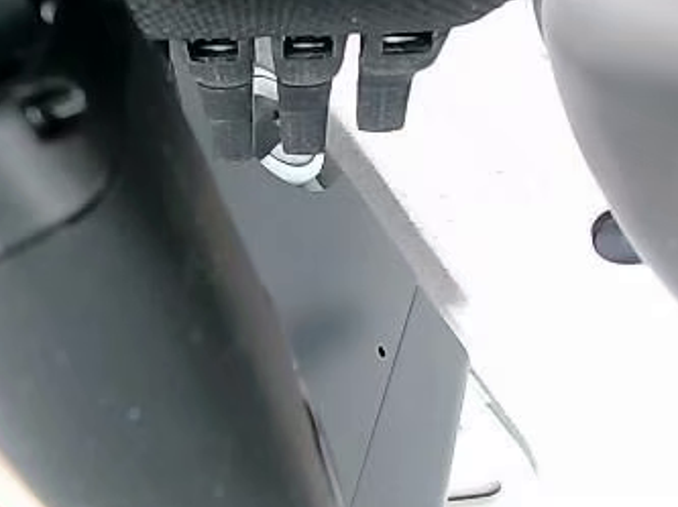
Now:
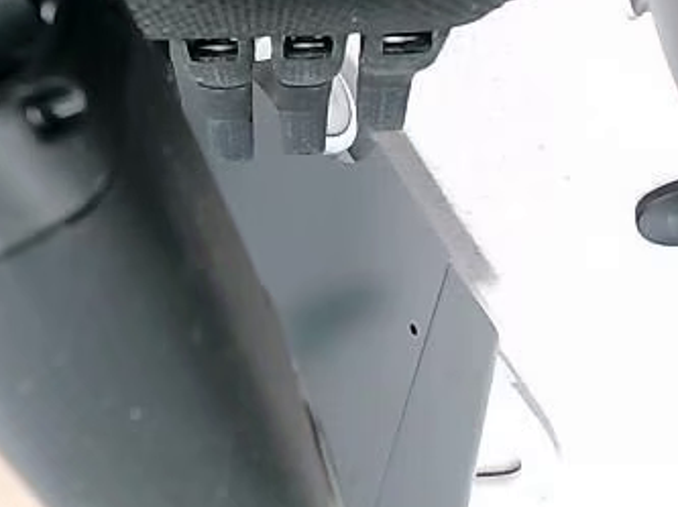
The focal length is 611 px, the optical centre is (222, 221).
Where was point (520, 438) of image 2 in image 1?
[495, 459]
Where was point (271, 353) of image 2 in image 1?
on the gripper
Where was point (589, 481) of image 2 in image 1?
[566, 499]
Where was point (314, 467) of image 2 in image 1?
on the gripper
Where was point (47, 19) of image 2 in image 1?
on the gripper
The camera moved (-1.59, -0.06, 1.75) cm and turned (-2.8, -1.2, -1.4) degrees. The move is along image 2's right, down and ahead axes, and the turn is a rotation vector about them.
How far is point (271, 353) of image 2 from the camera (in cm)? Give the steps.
Same point in image 1: it moves with the camera, so can't triangulate
Depth by eye ≈ 8.9 cm
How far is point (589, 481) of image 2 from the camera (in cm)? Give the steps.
Same point in image 1: (566, 499)
Lens distortion: small
With the camera's turn undone = (566, 499) rotated by (2.8, 1.2, 1.4) degrees = (569, 475)
Disparity in x = 569 - 589 = -20 px
Pixels from centre = 569 - 222 = 347 px
Depth = (focal length · move right - pixels from centre · move ahead) / disparity = (611 · (-1.59) - 347 · 1.75) / (-20) = (-971.49 - 607.25) / (-20) = -1578.74 / (-20) = 78.9 cm
